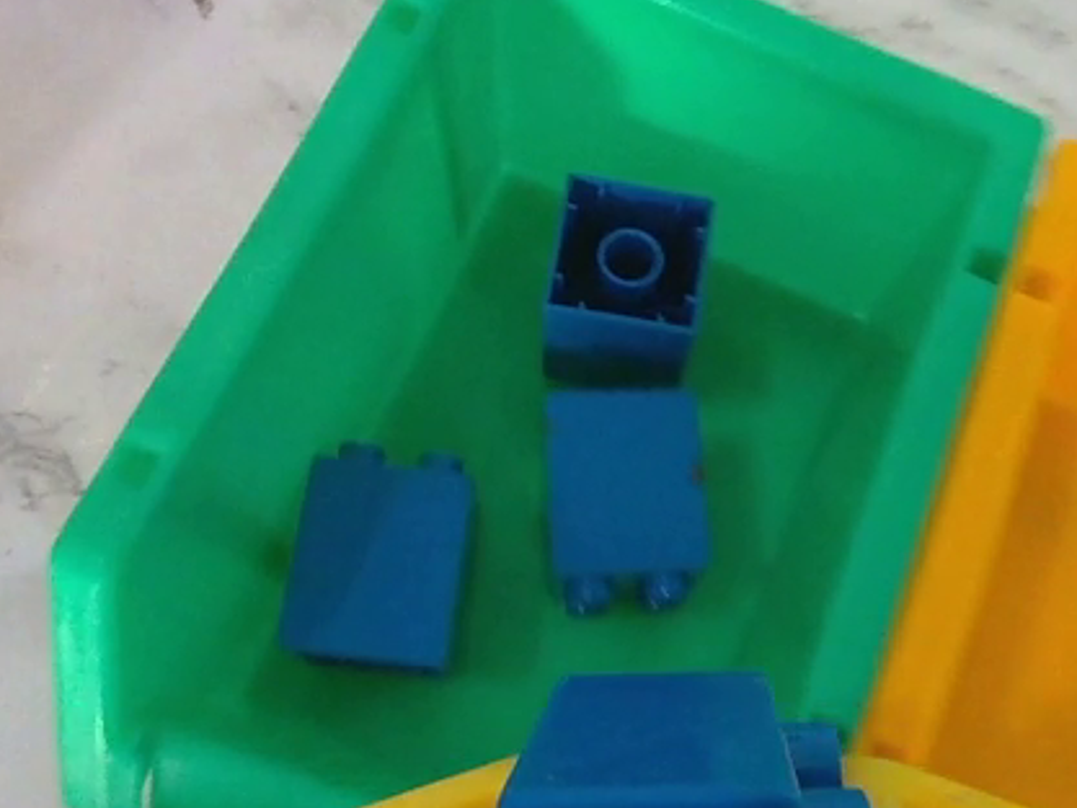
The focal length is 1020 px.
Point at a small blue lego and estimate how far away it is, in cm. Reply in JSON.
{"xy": [626, 447], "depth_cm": 20.7}
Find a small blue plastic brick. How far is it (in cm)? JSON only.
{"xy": [626, 287], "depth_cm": 20.7}
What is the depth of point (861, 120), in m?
0.19
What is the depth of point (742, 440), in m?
0.24
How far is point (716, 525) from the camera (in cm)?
23.9
